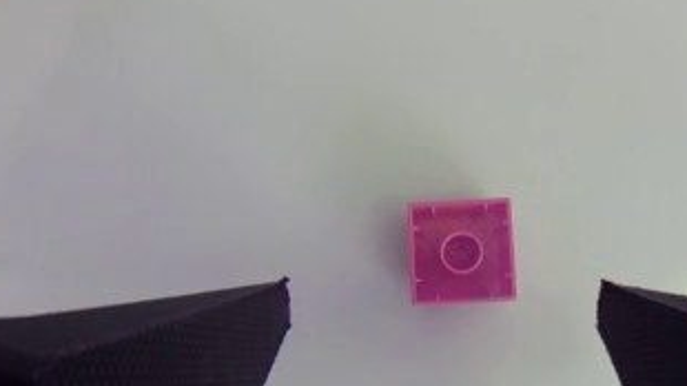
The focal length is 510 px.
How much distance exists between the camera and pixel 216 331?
8.1cm

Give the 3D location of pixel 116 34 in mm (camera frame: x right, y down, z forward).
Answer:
(-114, -74, 221)

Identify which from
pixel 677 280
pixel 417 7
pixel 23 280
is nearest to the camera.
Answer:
pixel 677 280

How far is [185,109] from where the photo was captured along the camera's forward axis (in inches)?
8.00

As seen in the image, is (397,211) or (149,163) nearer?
(397,211)

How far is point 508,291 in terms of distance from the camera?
14.5 cm

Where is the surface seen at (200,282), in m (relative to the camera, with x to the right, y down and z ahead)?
(-0.056, 0.034, 0.189)

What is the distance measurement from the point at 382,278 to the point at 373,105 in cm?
6.3

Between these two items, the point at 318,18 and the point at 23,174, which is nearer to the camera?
the point at 318,18

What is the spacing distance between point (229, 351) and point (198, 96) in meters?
0.14

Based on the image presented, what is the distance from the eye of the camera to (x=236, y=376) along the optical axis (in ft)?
0.29

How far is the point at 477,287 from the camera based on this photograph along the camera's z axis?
14.8 centimetres

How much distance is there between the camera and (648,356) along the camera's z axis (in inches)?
2.96

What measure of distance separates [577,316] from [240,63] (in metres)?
0.16

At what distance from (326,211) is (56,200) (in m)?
0.14

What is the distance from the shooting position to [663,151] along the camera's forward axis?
159 millimetres

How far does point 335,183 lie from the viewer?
0.18 meters
